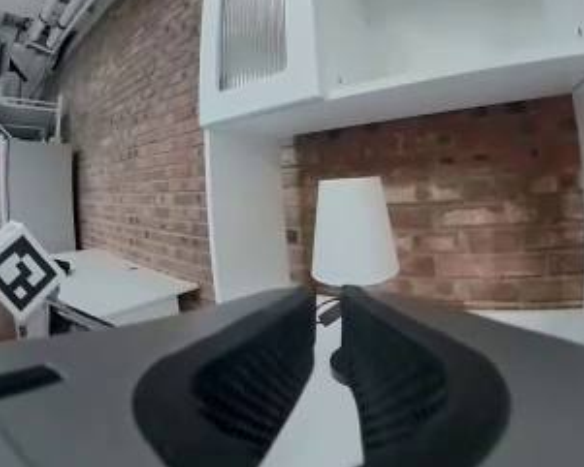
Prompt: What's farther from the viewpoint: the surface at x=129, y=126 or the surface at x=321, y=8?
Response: My answer is the surface at x=129, y=126.

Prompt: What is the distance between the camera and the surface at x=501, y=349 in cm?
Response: That's 7 cm.

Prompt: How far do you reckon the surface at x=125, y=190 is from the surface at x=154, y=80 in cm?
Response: Straight line: 67 cm.

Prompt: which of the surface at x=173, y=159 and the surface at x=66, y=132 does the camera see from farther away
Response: The surface at x=66, y=132 is more distant.

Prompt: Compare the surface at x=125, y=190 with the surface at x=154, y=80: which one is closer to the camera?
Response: The surface at x=154, y=80 is nearer.

